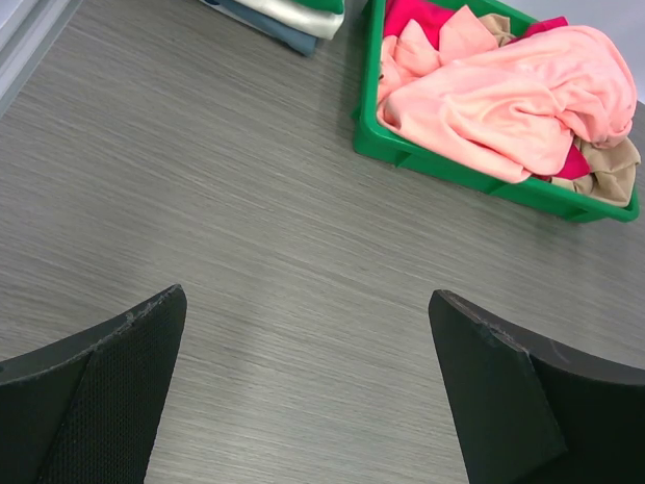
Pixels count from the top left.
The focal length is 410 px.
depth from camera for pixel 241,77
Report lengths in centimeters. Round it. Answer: 42 centimeters
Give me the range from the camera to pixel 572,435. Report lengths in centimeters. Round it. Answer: 7 centimeters
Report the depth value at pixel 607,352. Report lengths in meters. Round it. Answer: 0.49 meters
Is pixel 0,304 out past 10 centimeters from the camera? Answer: Yes
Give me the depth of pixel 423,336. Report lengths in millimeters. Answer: 410 millimeters
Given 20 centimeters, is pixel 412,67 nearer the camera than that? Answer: No
